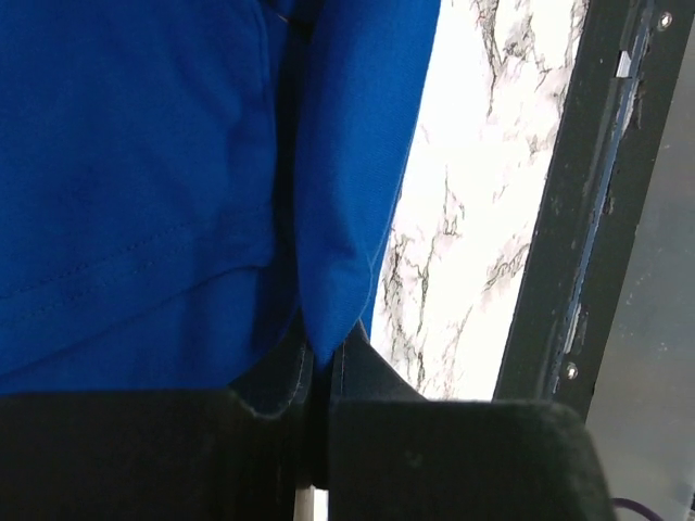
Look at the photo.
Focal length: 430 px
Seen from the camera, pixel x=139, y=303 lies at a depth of 13.0 cm.
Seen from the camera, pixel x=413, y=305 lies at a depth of 20.4 cm.
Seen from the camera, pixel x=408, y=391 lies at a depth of 8.1 cm.
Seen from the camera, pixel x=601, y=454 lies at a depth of 36.5 cm.
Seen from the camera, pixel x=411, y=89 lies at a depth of 11.3 cm.
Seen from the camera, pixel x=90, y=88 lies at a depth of 11.2 cm.
